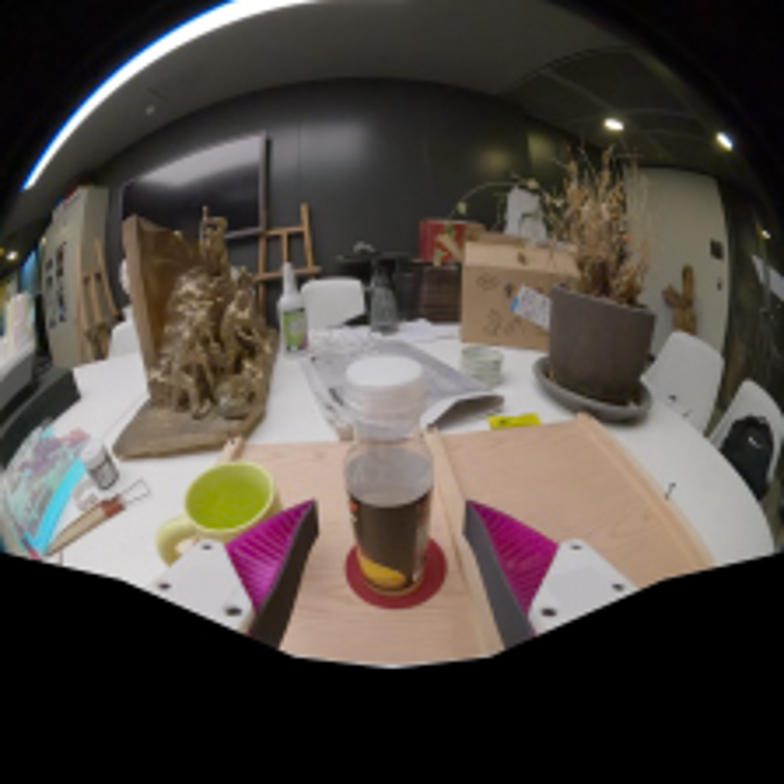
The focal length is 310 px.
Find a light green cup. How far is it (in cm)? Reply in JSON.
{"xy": [229, 498], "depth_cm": 22.9}
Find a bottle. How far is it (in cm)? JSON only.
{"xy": [386, 470], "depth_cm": 15.1}
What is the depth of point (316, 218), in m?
2.02
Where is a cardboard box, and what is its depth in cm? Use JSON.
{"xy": [495, 267], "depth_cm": 70.5}
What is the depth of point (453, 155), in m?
1.93
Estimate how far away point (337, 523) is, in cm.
28.8
